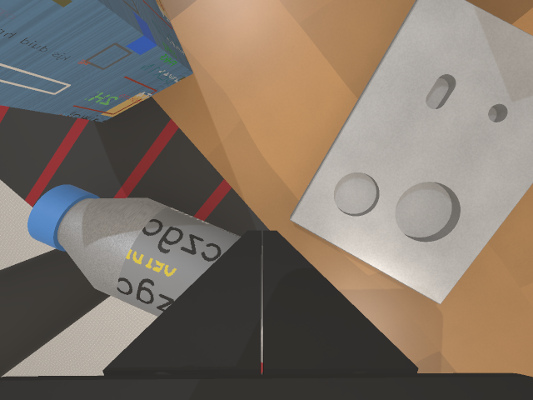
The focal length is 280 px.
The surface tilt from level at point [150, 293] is 8 deg.
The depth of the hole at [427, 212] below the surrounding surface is 7 millimetres.
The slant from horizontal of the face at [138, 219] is 56 deg.
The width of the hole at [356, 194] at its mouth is 21 millimetres.
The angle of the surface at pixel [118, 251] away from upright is 70 deg.
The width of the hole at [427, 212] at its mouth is 29 millimetres.
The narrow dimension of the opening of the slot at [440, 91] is 8 millimetres.
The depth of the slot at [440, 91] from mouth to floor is 6 millimetres.
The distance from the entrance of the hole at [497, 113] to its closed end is 7 millimetres.
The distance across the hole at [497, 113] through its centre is 8 millimetres.
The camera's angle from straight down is 11 deg.
